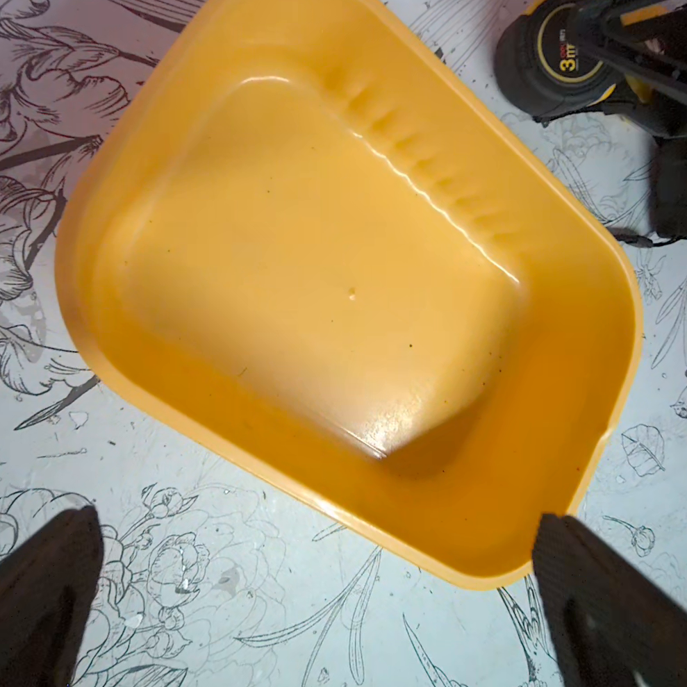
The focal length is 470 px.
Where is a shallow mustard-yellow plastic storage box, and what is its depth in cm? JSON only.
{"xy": [340, 284], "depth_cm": 23.9}
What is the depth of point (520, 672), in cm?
28.5
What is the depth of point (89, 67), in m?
0.201
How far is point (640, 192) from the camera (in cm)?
31.4
